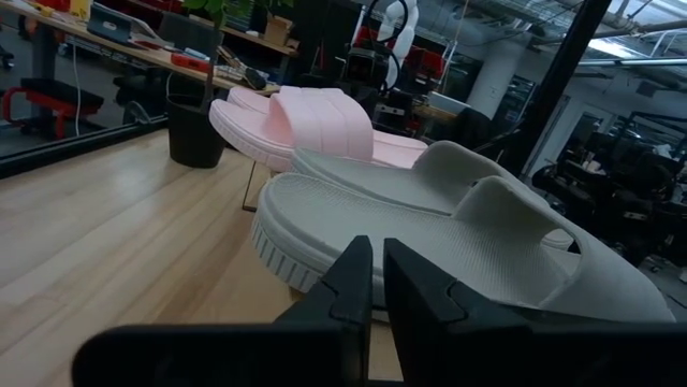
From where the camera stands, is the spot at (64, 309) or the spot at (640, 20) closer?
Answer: The spot at (64, 309).
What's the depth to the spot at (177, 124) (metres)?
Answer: 0.6 meters.
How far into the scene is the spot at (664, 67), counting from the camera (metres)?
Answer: 4.6 meters.
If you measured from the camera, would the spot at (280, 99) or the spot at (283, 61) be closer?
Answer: The spot at (280, 99).
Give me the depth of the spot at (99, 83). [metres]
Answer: 2.9 meters.
